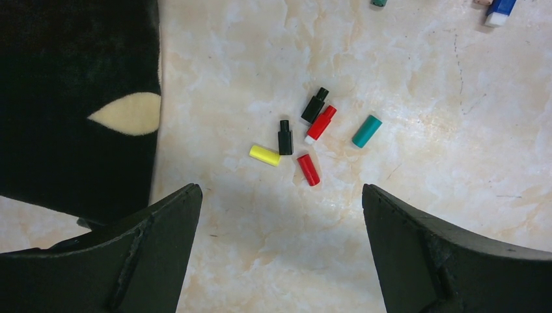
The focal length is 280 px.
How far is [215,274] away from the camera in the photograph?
0.332 metres

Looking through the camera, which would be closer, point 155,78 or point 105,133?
point 105,133

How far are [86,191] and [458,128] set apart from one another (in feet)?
1.101

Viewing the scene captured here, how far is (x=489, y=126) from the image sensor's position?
9.62 inches

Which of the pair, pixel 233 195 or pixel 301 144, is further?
pixel 233 195

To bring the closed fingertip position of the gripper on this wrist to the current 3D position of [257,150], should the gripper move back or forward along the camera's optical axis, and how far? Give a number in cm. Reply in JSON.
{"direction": "forward", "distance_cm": 13.2}

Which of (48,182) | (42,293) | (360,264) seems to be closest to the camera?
(42,293)

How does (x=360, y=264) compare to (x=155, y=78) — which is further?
(x=360, y=264)

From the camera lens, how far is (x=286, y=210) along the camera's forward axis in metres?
0.298

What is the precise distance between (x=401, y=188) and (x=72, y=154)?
29.1cm

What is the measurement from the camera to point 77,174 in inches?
9.23

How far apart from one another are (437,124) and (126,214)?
1.036ft

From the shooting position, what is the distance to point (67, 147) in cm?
22.0

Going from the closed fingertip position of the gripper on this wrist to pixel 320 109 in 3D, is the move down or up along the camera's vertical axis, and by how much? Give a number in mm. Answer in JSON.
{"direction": "up", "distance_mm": 62}

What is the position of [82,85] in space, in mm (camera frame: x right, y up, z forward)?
(-155, 56, 218)

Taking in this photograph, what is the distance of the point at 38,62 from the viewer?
190 mm

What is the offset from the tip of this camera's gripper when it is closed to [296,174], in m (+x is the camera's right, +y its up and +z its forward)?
(0.016, 0.001, 0.137)

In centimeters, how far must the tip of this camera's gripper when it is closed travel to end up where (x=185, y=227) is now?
5.0

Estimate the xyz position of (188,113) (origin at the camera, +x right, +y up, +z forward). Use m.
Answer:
(-0.096, 0.044, 0.293)

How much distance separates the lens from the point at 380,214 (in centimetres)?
12.1

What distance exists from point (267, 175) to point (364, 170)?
97 millimetres

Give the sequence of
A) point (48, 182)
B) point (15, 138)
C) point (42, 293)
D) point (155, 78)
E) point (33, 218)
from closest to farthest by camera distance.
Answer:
point (42, 293) < point (15, 138) < point (48, 182) < point (155, 78) < point (33, 218)

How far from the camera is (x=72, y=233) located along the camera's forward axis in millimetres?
359

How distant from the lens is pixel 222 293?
1.105 ft

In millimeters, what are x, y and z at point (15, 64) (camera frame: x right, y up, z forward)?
(-172, 60, 181)

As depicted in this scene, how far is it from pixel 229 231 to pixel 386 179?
0.581ft

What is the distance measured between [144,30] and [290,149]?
17.0 cm
